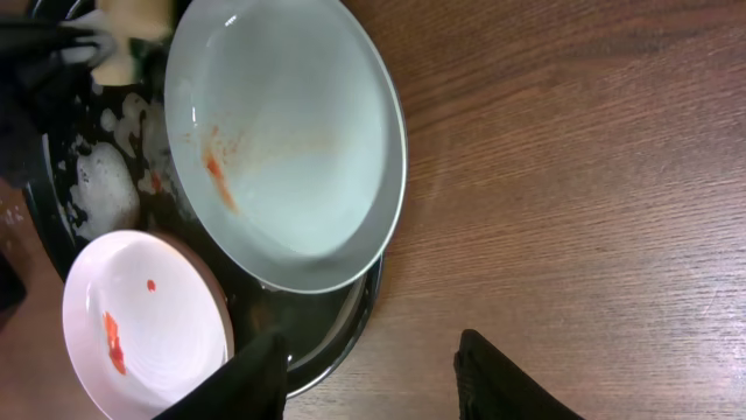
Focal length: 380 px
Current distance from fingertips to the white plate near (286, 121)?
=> Something like 190 millimetres.
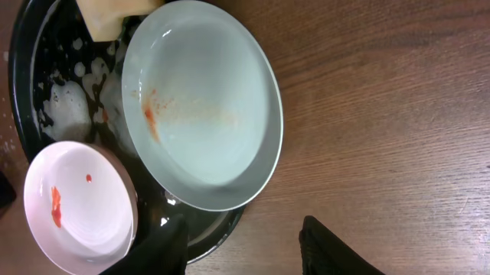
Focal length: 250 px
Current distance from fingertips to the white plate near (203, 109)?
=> Something like 176 millimetres.
